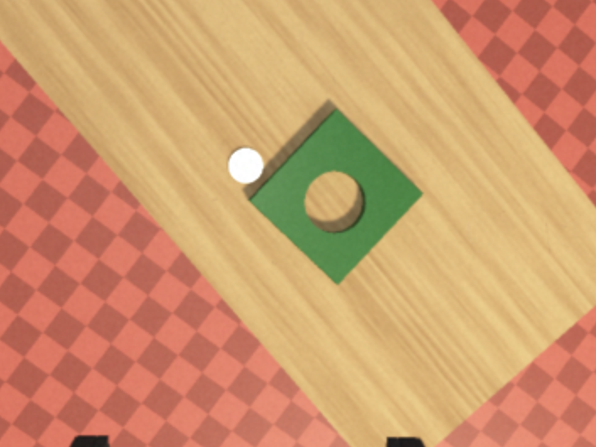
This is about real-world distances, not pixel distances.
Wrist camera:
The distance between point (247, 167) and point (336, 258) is 72 millimetres.
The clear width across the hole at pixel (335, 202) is 35 millimetres.
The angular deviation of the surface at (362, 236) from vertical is 89°.
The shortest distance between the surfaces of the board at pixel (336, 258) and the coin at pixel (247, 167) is 5 millimetres.
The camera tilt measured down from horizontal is 79°.
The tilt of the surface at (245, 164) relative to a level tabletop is 0°.
